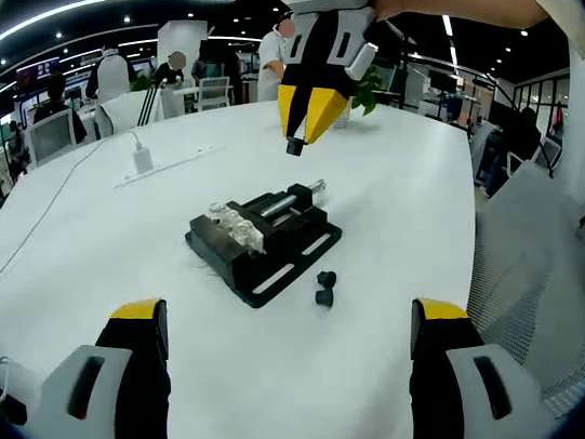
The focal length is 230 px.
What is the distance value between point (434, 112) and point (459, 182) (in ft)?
15.512

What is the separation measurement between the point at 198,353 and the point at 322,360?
0.332 ft

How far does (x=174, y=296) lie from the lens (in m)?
0.196

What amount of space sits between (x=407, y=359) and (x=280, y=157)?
45.3 centimetres

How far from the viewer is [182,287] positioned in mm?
207

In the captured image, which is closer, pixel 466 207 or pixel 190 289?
pixel 190 289

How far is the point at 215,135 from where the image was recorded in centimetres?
64.4

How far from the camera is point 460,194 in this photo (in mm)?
415

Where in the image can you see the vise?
[275,251]

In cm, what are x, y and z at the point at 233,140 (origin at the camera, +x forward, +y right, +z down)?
(60.0, -16.7, -22.2)

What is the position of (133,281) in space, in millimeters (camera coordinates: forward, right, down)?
(201, -173, 72)

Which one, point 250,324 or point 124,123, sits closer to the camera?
point 250,324

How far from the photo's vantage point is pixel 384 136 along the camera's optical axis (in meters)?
0.726

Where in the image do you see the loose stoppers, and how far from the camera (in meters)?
(326, 285), 0.217 meters

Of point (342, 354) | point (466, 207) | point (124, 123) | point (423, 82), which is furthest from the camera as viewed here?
point (423, 82)

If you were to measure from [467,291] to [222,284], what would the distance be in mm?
284

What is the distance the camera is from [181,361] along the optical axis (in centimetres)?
14.5

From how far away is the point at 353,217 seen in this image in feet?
1.061

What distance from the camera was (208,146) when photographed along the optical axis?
557 millimetres
